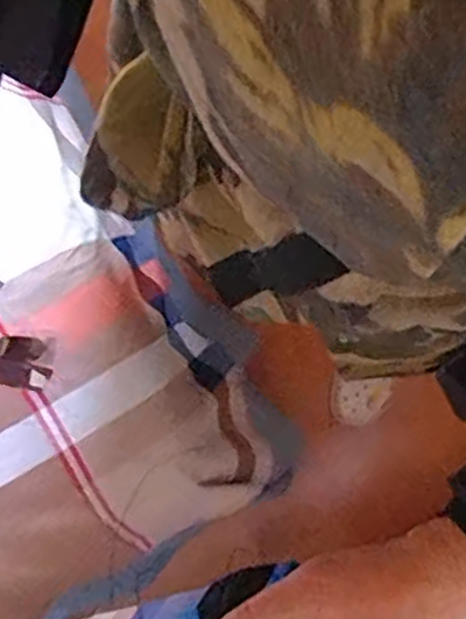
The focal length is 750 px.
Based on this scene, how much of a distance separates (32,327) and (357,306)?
48.0cm

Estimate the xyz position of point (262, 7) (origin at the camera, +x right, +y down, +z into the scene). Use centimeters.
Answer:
(0.8, -7.5, 18.9)

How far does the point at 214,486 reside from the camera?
2.856 ft

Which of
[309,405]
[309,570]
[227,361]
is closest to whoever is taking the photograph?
[309,570]

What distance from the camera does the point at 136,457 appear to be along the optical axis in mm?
784

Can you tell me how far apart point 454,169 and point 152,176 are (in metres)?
0.272

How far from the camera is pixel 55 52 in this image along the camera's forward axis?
0.357 meters

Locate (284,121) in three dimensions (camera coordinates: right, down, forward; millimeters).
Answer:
(16, -58, 232)

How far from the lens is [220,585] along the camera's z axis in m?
0.380

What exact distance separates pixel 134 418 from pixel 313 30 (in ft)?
2.138

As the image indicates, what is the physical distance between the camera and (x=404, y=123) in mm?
190

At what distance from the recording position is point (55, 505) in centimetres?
76.6

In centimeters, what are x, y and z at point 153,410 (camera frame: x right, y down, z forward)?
(-8.3, 10.8, 80.7)

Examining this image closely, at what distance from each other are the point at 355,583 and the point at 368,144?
0.197 m

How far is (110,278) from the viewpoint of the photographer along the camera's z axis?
2.907 feet

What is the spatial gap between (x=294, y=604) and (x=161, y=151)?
249 mm

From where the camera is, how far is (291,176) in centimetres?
26.6

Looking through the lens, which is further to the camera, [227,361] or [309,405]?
[309,405]

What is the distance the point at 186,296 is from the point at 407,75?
31.77 inches

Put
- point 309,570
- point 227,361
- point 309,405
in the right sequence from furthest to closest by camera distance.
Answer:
point 309,405
point 227,361
point 309,570

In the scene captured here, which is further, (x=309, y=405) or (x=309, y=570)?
(x=309, y=405)

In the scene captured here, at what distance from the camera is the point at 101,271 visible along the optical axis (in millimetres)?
878
